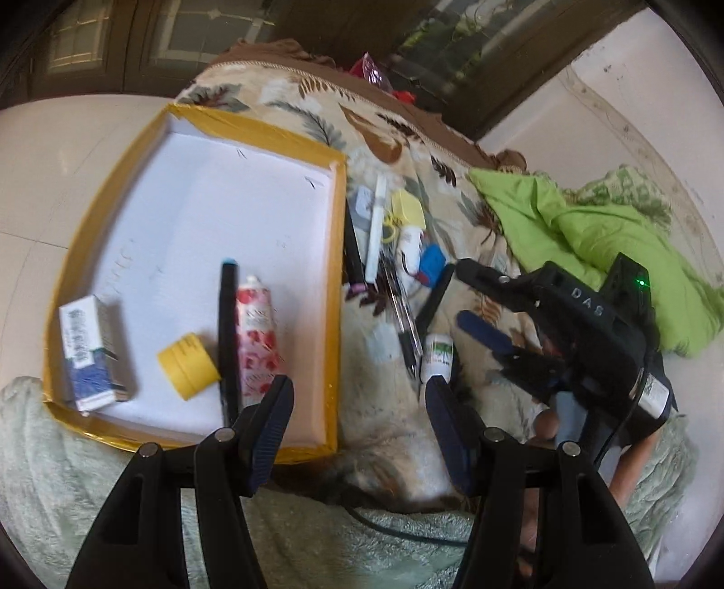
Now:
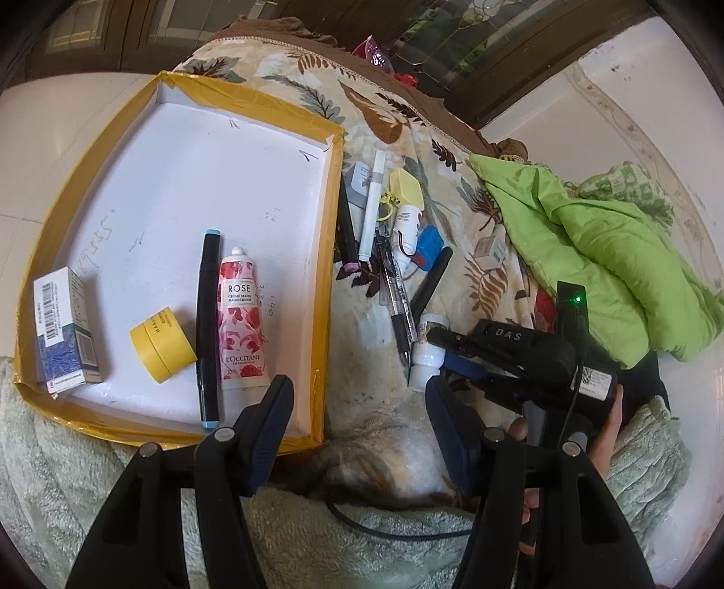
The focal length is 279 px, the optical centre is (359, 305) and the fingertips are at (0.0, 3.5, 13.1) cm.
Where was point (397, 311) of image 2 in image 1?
[403, 329]
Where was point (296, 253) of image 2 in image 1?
[306, 278]
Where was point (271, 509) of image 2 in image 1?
[290, 513]
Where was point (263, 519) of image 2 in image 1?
[283, 521]
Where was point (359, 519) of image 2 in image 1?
[372, 520]
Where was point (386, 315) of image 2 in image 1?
[392, 332]
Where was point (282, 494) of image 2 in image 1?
[300, 500]
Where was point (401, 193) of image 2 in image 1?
[403, 214]
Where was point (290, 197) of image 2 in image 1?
[298, 224]
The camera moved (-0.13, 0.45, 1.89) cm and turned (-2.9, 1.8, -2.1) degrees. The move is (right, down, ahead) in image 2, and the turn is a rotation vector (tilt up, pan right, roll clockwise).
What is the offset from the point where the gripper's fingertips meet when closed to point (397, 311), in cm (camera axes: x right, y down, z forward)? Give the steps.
In image 1: (403, 329)
Lens distortion: small
With the camera's turn undone = (403, 329) rotated by (2.9, -1.8, 2.1) degrees = (393, 316)
Parallax in y = 316 - 311 = 5 px, too small to triangulate
Estimated depth ~ 27.5 cm
Right of the camera = (x - centre x) * depth / focal length = (397 - 359) * 27.5 / 279 = 3.7 cm
Down from the camera = (y - centre y) * depth / focal length = (311 - 305) * 27.5 / 279 = 0.6 cm
From the fingertips = (right, down, depth) - fingertips = (3.7, 0.6, 27.5) - (0.0, 3.5, 13.1) = (3.7, -2.9, 14.4) cm
Would closing now pinch that exact spot? no
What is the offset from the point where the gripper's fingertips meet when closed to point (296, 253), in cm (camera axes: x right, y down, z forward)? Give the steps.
In image 1: (306, 278)
Lens distortion: small
With the camera's turn undone = (306, 278) rotated by (2.9, -1.8, 2.1) degrees = (298, 261)
Parallax in y = 261 - 253 = 8 px, too small to triangulate
Estimated depth ~ 23.8 cm
Right of the camera ~ -5.6 cm
Down from the camera ~ -4.6 cm
From the fingertips = (right, down, depth) - fingertips = (-5.6, -4.6, 23.8) - (0.0, 3.5, 13.1) = (-5.6, -8.1, 10.7) cm
Would closing now pinch that exact spot? no
